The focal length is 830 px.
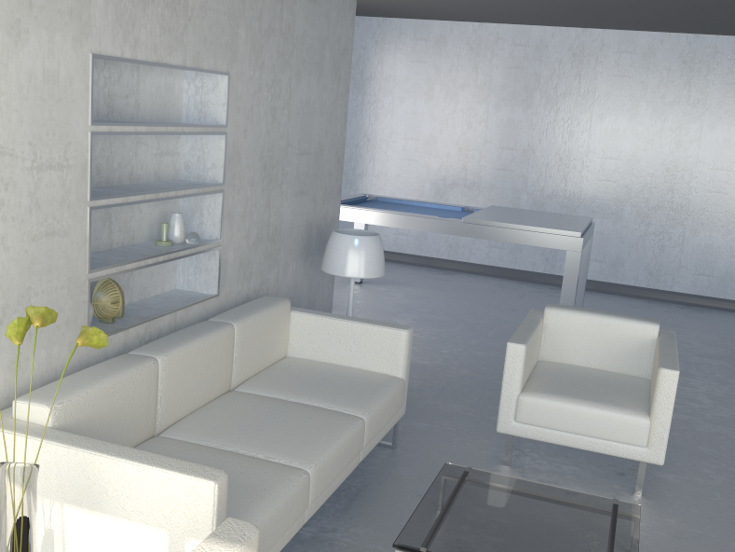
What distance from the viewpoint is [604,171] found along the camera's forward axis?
7992 millimetres

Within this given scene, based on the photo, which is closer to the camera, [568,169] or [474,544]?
[474,544]

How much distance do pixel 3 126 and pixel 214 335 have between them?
1.20 m

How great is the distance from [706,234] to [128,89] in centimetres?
614

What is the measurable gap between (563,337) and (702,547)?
130 centimetres

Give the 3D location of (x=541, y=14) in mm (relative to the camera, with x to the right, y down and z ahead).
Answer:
(1505, -2256, 7155)

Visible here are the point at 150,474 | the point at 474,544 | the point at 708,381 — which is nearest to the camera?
the point at 150,474

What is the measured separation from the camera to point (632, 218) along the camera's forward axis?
26.2 feet

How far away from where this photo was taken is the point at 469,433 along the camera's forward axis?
4.22 metres

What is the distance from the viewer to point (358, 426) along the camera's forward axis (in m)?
3.24

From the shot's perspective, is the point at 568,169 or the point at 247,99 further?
the point at 568,169

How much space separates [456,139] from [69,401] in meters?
6.45

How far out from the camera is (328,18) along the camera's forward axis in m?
4.51

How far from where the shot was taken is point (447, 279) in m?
8.19

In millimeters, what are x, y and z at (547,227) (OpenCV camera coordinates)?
(1301, -353, 5975)

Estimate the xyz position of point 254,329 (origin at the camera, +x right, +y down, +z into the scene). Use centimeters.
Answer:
(-49, 23, 362)

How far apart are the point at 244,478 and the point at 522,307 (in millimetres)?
4919

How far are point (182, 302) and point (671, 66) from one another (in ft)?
19.1

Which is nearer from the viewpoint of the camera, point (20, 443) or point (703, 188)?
point (20, 443)

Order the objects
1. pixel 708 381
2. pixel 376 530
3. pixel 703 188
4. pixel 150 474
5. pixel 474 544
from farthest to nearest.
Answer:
pixel 703 188 > pixel 708 381 > pixel 376 530 > pixel 474 544 > pixel 150 474

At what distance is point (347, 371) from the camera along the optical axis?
382cm

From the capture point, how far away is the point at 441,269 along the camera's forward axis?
8.65 metres

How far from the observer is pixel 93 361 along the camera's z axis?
295 centimetres
